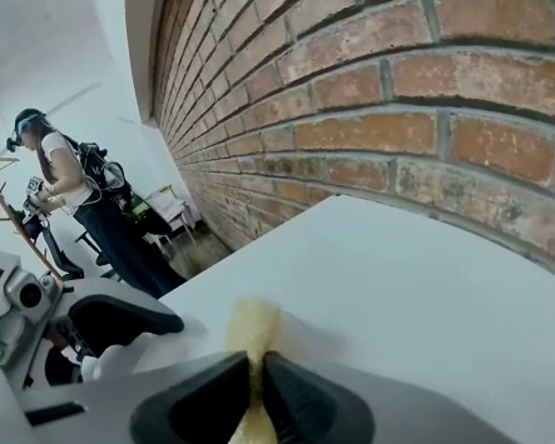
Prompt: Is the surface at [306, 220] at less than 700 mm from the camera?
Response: yep

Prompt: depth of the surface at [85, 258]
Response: 1690 mm

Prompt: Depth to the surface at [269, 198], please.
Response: 561 mm

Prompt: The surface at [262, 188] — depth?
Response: 570 mm

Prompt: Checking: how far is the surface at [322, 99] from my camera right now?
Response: 269 mm

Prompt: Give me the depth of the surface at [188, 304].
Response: 178 mm

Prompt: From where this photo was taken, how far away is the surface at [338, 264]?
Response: 186 mm

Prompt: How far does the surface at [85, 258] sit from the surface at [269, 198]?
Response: 2704 mm

